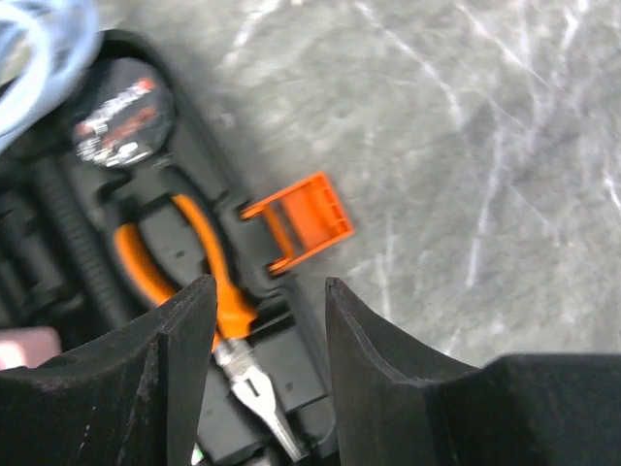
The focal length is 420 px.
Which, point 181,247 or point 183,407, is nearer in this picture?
point 183,407

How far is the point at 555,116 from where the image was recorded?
0.720 feet

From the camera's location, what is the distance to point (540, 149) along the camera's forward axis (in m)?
0.22

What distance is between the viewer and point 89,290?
21.4cm

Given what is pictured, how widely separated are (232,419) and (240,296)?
65 mm

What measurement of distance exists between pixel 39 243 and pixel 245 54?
0.15 meters

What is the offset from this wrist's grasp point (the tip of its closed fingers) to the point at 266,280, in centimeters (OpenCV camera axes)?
(-0.7, 0.5, 5.4)

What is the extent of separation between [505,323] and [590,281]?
0.157 feet

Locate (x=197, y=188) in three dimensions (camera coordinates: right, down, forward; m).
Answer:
(-0.056, -0.022, 0.205)

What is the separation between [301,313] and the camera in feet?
0.68

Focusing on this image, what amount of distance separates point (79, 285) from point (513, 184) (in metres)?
0.23

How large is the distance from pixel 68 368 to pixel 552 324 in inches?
9.15

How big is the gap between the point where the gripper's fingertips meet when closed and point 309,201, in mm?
81

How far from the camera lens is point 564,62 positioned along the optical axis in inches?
8.57

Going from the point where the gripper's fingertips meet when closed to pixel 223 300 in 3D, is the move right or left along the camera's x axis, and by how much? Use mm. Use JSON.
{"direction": "left", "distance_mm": 28}

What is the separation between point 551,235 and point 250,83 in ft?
0.58

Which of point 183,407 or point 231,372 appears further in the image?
point 231,372

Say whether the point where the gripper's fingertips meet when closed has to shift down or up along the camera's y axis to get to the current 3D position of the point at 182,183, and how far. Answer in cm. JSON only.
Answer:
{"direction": "up", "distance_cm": 4.3}

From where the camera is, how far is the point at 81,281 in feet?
0.70

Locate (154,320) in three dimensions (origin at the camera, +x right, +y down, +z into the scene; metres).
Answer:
(-0.037, 0.021, 0.097)

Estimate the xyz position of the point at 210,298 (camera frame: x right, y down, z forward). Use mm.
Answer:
(-31, 20, 128)

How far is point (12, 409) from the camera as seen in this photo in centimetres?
4.1

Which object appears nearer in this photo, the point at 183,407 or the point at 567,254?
the point at 183,407

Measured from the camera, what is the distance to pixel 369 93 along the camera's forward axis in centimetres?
22.3

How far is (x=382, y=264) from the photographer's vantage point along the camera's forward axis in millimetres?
228
